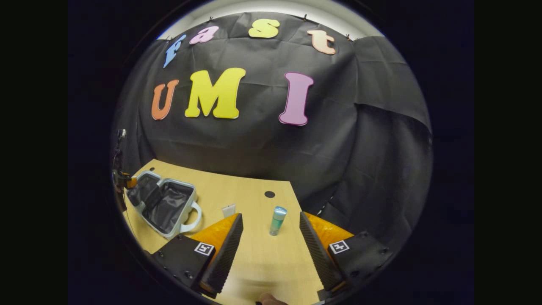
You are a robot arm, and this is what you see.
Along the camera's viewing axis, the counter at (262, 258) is thirty-five centimetres out.
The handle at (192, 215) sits forty-five centimetres from the camera.
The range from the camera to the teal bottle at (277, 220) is forty centimetres.
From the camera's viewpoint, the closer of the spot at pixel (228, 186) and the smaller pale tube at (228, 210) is the smaller pale tube at (228, 210).
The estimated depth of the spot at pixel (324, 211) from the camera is one hundred two centimetres.
